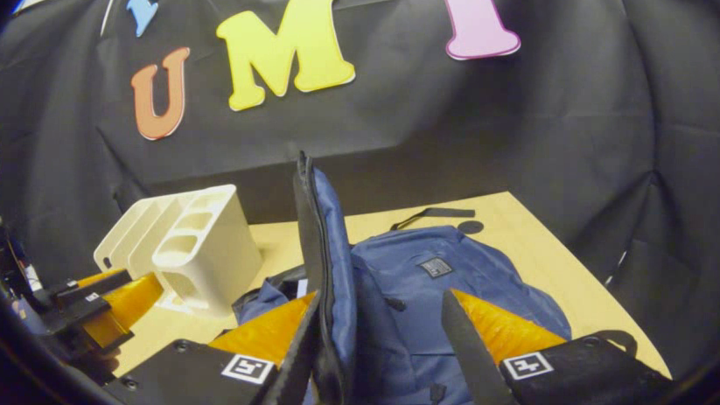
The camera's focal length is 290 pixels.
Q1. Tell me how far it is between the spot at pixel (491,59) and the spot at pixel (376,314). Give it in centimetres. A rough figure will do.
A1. 57

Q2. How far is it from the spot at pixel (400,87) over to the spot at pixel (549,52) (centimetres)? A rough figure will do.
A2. 36

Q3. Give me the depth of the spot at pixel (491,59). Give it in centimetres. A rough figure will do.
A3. 48

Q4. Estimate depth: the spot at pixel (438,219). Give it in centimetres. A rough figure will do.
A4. 62

